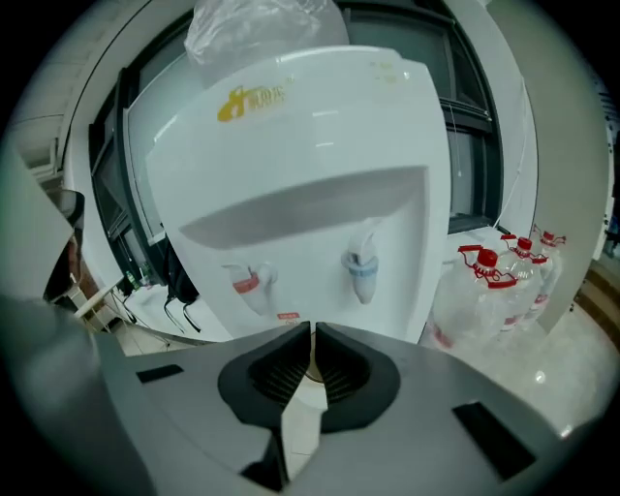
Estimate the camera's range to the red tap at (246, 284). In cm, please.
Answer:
12.2 centimetres
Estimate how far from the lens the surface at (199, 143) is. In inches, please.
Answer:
3.8 inches
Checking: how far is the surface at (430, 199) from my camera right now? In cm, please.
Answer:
10.5 centimetres
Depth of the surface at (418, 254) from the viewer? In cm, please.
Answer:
13.3 centimetres
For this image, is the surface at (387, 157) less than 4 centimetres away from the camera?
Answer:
Nope
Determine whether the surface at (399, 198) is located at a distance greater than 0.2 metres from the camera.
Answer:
Nope
